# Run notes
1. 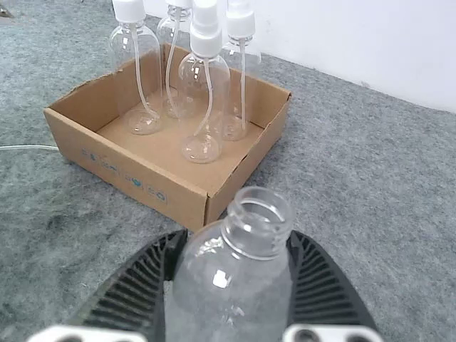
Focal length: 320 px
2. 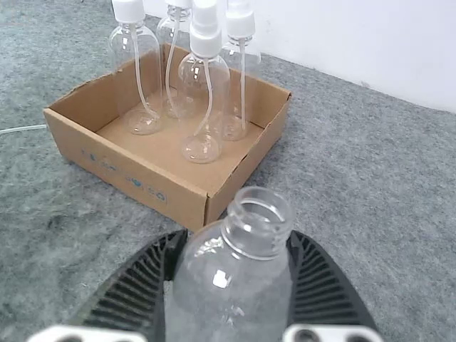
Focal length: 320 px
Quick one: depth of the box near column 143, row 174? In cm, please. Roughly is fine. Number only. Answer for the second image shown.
23
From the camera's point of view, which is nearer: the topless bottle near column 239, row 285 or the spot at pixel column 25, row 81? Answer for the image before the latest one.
topless bottle near column 239, row 285
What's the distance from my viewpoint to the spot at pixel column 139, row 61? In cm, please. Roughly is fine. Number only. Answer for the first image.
28
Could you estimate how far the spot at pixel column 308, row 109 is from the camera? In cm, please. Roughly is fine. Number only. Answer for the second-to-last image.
39
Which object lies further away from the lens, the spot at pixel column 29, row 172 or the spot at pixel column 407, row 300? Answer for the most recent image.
spot at pixel column 29, row 172
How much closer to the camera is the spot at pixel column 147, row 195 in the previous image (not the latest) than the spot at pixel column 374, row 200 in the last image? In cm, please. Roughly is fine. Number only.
5
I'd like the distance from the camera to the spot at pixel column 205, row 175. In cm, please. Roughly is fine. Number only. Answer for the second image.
30
